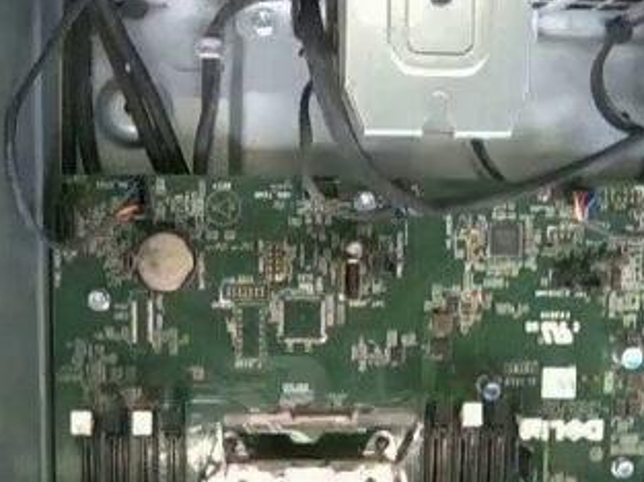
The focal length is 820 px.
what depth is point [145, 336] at 295 millimetres
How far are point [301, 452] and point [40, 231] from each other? 123 millimetres
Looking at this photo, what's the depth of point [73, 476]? 295 millimetres
